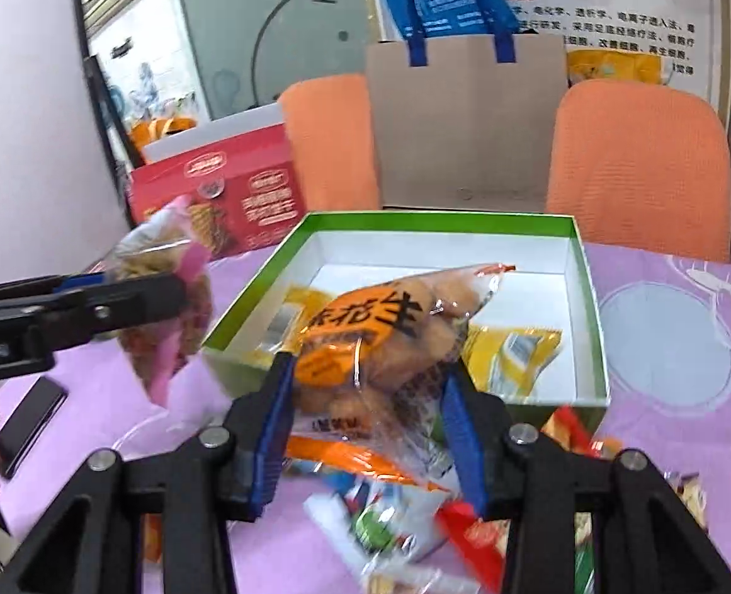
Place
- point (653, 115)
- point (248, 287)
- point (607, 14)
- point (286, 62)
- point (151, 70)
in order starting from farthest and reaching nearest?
point (151, 70), point (286, 62), point (607, 14), point (653, 115), point (248, 287)

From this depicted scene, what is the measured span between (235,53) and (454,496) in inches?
58.30

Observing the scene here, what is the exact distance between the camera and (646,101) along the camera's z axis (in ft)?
1.497

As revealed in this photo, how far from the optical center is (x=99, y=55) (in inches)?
57.74

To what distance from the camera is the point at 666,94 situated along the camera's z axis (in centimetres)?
43.5

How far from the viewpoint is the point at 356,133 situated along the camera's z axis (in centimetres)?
84.5

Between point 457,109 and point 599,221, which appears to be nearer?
point 599,221

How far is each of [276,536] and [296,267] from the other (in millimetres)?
260

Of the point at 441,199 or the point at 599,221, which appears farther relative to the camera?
the point at 441,199

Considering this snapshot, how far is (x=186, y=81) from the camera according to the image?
134.7cm

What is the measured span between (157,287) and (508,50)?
727 mm

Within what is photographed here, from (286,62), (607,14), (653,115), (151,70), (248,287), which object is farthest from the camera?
(151,70)

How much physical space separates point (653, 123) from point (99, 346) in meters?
0.880

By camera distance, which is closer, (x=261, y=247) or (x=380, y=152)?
(x=261, y=247)

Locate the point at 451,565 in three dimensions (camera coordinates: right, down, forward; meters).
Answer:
(0.050, 0.159, 0.184)

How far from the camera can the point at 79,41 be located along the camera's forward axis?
457 mm

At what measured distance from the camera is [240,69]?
1.194 meters

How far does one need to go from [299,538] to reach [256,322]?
18.5 centimetres

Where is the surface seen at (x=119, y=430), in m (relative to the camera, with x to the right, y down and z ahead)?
(-0.229, 0.130, 0.295)

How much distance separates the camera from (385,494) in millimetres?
199

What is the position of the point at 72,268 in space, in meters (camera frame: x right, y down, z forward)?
(-0.580, -0.042, 0.604)

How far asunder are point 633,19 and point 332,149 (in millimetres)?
819

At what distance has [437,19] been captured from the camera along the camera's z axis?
0.689m
